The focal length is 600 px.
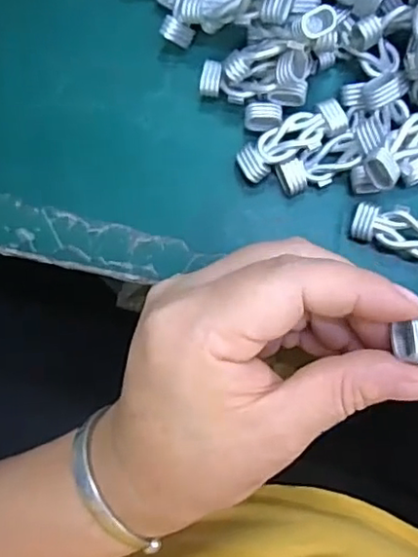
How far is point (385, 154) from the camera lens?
22.3 centimetres

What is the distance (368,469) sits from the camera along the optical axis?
0.37m

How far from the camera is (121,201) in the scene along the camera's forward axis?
254 millimetres

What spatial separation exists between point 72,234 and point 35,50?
0.08 meters

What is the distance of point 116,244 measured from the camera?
0.25m

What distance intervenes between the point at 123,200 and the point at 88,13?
0.271 ft

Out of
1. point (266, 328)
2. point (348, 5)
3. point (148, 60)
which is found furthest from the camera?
point (148, 60)

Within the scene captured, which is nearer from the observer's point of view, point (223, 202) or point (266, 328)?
point (266, 328)

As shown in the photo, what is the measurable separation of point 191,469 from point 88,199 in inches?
4.92

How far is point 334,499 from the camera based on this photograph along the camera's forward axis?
31.9cm

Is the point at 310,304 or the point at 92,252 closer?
the point at 310,304

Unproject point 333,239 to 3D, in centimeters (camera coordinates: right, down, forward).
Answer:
(5.2, -1.6, 24.7)

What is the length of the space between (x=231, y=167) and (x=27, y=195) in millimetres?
87

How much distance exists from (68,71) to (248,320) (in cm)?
15.4

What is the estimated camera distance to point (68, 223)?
0.836 ft

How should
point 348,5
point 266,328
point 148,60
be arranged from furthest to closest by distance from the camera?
point 148,60, point 348,5, point 266,328

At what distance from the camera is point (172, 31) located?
9.51 inches

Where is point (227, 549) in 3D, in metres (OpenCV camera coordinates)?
(0.008, 0.116, 0.258)

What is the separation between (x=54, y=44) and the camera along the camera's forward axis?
0.854ft

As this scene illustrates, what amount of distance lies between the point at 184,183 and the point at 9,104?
0.276 feet

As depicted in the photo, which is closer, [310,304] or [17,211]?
[310,304]

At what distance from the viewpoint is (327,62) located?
0.795 ft

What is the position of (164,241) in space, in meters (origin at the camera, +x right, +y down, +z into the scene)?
(-0.019, -0.015, 0.252)
